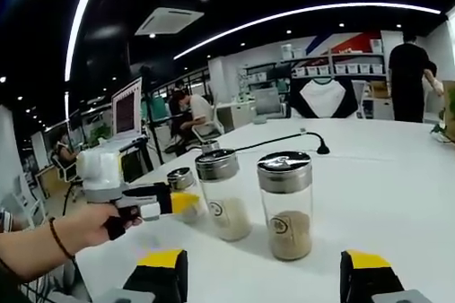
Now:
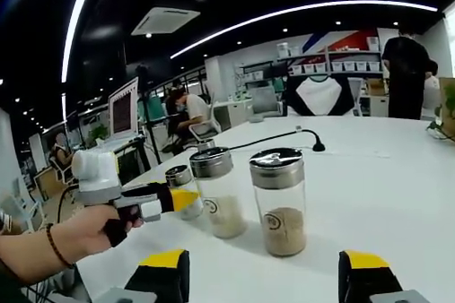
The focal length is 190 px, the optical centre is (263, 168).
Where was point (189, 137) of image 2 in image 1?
[192, 138]
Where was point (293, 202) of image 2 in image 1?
[301, 205]
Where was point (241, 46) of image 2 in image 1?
[245, 47]
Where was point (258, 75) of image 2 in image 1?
[261, 77]
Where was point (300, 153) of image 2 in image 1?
[308, 157]
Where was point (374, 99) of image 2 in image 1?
[378, 102]
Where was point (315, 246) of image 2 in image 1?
[321, 249]
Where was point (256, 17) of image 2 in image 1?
[259, 19]
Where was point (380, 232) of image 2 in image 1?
[384, 236]
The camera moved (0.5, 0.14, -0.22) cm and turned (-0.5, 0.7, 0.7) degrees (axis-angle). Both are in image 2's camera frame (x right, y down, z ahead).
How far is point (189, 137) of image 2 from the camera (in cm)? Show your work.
Same point in image 1: (192, 138)
Lens distortion: too large to triangulate
Estimated depth ≈ 223.9 cm
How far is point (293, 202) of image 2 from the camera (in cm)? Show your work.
Same point in image 1: (301, 205)
Lens distortion: small
With the camera's turn undone = (301, 205) rotated by (0.5, -0.7, -0.7) degrees = (299, 203)
Parallax in x = 299 - 293 = 6 px, too small to triangulate
Estimated depth ≈ 18.1 cm
